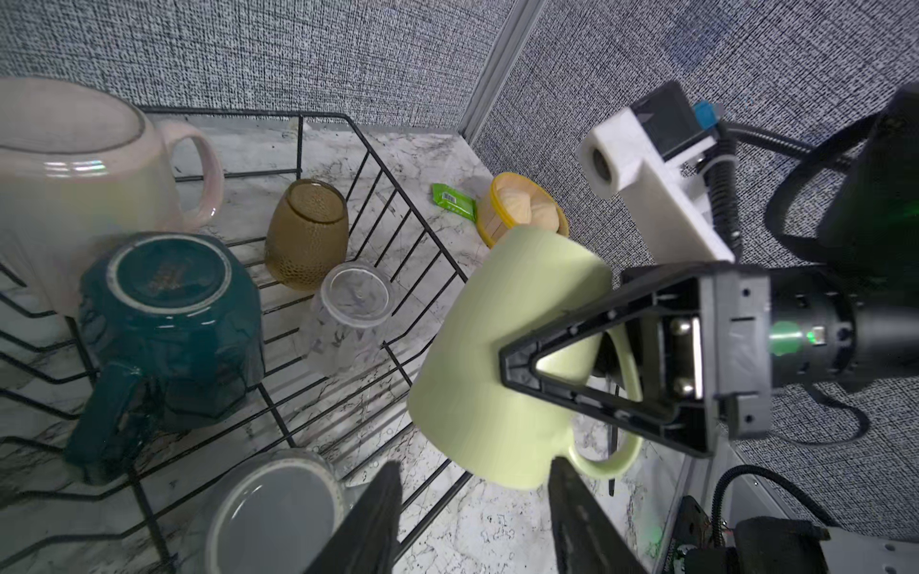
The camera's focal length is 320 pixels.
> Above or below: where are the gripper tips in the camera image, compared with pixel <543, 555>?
The gripper tips appear above pixel <543, 555> in the camera image.
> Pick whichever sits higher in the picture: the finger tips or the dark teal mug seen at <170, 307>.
In the picture, the dark teal mug seen at <170, 307> appears higher than the finger tips.
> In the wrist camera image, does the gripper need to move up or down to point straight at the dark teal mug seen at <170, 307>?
Up in the wrist-cam view.
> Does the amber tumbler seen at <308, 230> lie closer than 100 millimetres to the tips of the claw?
No.
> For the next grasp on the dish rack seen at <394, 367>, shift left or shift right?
The answer is left.
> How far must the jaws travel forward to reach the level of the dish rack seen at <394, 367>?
Around 202 millimetres to go.
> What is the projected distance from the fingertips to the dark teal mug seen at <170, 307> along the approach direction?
About 69 millimetres along the axis.
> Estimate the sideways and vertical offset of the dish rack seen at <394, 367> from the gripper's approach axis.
The gripper should go 78 millimetres to the left and 128 millimetres down.
